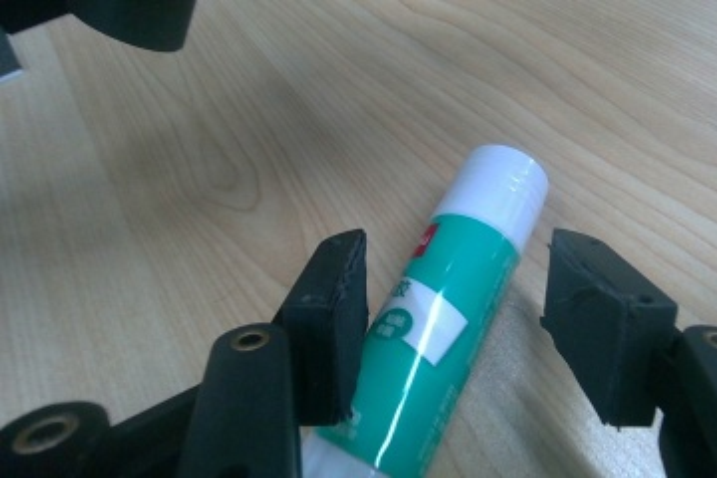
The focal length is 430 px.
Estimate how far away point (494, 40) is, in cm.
18.3
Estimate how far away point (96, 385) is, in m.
0.112
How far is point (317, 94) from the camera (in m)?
0.172
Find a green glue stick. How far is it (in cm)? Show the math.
Location: (429, 327)
Edges: (388, 299), (478, 350)
Apparent size = sqrt((478 - 388)**2 + (350 - 299)**2) = 103 px
Physical size ~ 2.2 cm
Depth = focal length * physical size / apparent size = 430 * 2.2 / 103 = 9.2 cm
